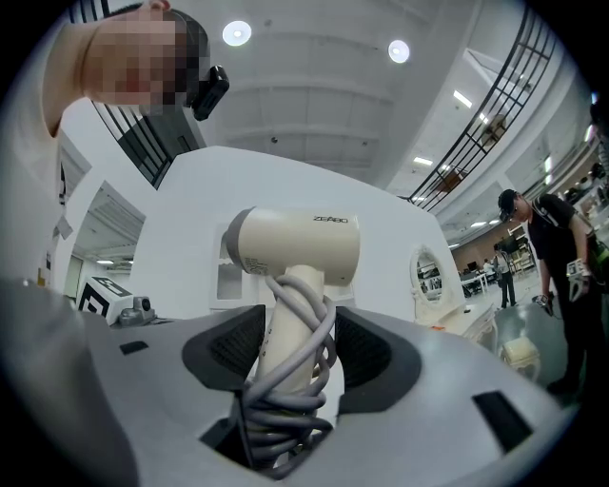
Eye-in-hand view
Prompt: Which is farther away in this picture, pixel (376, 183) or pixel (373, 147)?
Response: pixel (376, 183)

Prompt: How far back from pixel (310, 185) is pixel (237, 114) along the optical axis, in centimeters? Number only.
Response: 156

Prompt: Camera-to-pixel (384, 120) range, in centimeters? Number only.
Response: 349

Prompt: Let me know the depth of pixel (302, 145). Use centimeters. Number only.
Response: 429

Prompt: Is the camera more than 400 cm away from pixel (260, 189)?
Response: No.

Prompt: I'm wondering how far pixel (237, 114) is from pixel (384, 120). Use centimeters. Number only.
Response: 461

